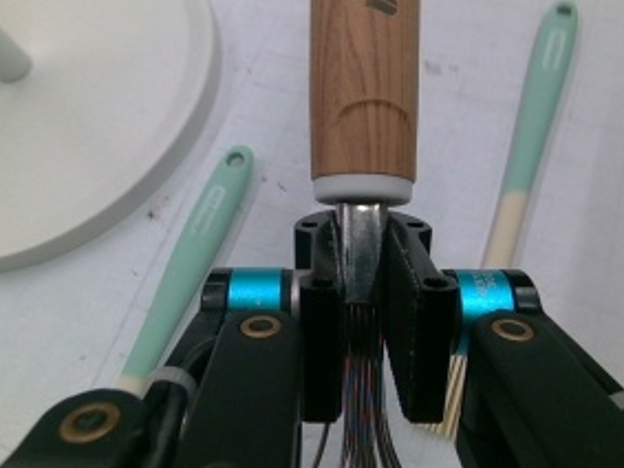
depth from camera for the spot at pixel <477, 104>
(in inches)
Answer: 8.5in.
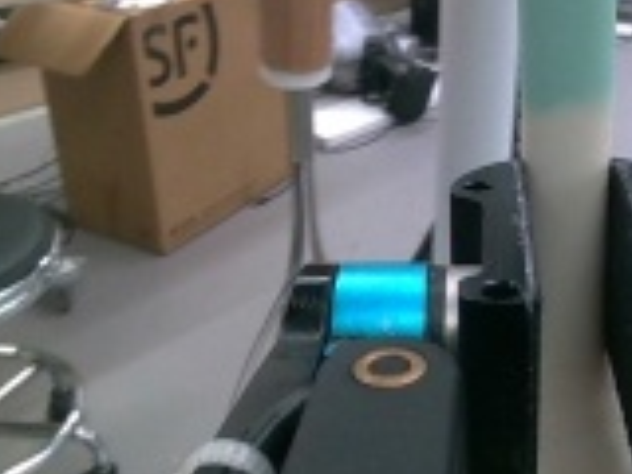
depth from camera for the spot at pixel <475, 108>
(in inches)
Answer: 7.7in.
